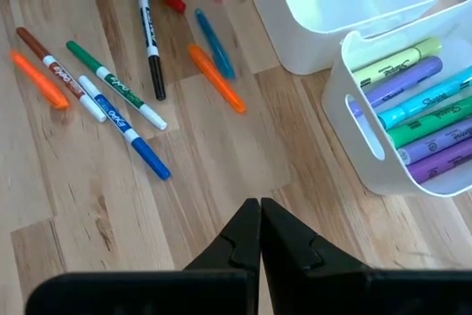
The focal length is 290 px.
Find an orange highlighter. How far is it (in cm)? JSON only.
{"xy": [206, 66], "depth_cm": 28.9}
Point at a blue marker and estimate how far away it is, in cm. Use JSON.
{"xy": [131, 136], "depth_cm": 26.9}
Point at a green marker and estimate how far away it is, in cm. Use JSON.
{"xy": [93, 65], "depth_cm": 28.7}
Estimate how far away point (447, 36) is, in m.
0.300
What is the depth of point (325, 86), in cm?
26.9
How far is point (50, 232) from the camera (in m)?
0.259
